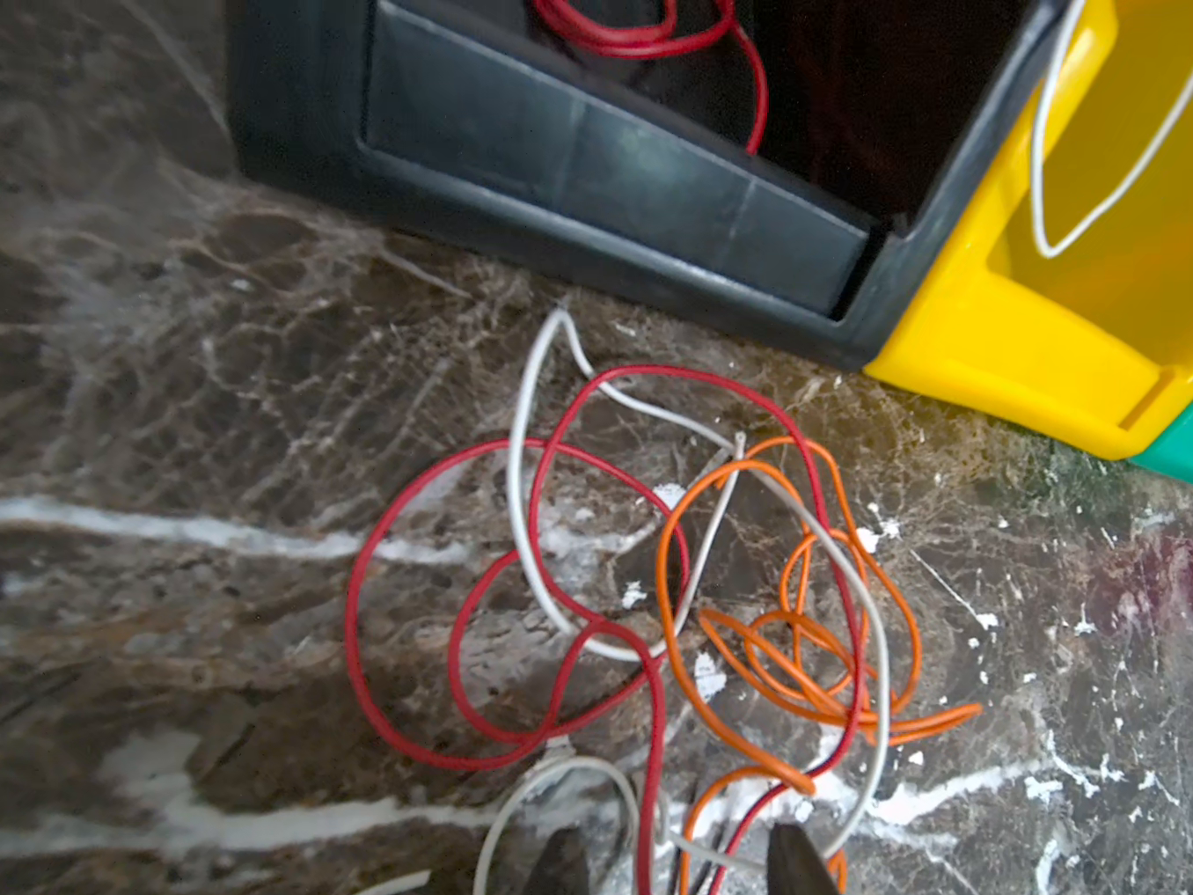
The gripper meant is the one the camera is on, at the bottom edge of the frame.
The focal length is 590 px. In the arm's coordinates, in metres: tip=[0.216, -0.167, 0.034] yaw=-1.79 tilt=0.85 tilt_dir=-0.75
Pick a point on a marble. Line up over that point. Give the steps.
Marble: at (157, 368)
Going straight down, the gripper lands at: (608, 827)
Error right in the image ≈ -0.081 m
Error up in the image ≈ 0.072 m
Image right, in the arm's axes = (cos(yaw), sin(yaw)) = (cos(-1.79), sin(-1.79)) = (-0.217, -0.976)
Image up, in the arm's axes = (-sin(yaw), cos(yaw)) = (0.976, -0.217)
Move = error right × image right + error up × image up = -0.081 × (-0.217, -0.976) + 0.072 × (0.976, -0.217) = (0.088, 0.063) m
New position = tip + move = (0.216, -0.167) + (0.088, 0.063) = (0.304, -0.104) m
Length of the move = √(0.088² + 0.063²) = 0.108 m
Already lined up (within 0.02 m)? 0.108 ≥ 0.02, so no
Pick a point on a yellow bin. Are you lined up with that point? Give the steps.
Yellow bin: at (1084, 342)
Going straight down, the gripper lands at: (608, 827)
Error right in the image ≈ 0.113 m
Error up in the image ≈ 0.108 m
Image right, in the arm's axes = (cos(yaw), sin(yaw)) = (cos(-1.79), sin(-1.79)) = (-0.217, -0.976)
Image up, in the arm's axes = (-sin(yaw), cos(yaw)) = (0.976, -0.217)
Move = error right × image right + error up × image up = 0.113 × (-0.217, -0.976) + 0.108 × (0.976, -0.217) = (0.081, -0.134) m
New position = tip + move = (0.216, -0.167) + (0.081, -0.134) = (0.297, -0.301) m
Length of the move = √(0.081² + (-0.134)²) = 0.157 m
Lined up (within 0.02 m)? 0.157 ≥ 0.02, so no
